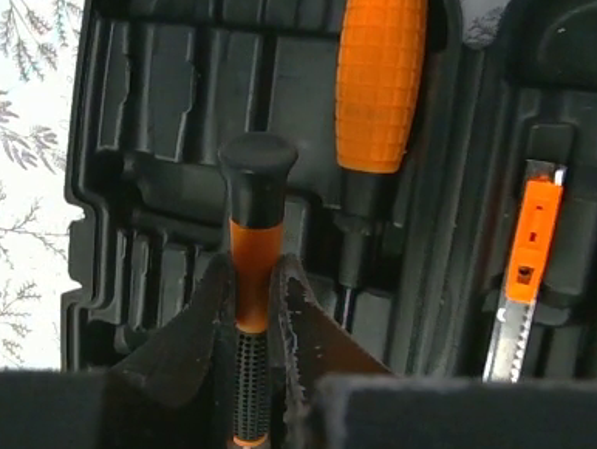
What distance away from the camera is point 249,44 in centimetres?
21.2

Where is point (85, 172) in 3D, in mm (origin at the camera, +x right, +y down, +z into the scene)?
(-87, -21, 242)

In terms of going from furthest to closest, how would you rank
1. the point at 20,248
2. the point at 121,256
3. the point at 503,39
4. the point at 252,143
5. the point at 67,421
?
the point at 20,248
the point at 121,256
the point at 503,39
the point at 252,143
the point at 67,421

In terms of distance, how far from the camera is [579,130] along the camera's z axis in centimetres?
18.4

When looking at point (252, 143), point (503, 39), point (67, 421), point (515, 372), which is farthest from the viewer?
point (515, 372)

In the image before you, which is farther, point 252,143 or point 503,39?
point 503,39

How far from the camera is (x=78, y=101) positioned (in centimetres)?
23.2

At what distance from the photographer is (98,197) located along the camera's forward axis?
9.57 inches

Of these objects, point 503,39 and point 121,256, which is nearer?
point 503,39

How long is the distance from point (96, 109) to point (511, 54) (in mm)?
154

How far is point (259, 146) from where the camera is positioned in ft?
0.40

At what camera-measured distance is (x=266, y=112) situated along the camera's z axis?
0.22 metres

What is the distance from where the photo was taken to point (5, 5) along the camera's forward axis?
278mm

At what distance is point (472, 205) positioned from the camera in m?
0.19

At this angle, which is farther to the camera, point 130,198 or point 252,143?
point 130,198

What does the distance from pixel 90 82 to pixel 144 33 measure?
0.03 m

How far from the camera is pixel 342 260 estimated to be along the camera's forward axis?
0.705 ft

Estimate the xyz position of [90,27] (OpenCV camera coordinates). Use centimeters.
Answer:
(-8.0, -7.6, 22.5)

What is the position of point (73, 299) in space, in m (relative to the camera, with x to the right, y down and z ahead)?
(-0.096, 0.032, 0.255)

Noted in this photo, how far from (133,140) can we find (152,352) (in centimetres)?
17.1

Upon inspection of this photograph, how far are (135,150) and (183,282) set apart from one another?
57 mm

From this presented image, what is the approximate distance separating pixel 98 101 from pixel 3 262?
12.8 centimetres

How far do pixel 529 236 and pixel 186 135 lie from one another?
0.12 metres
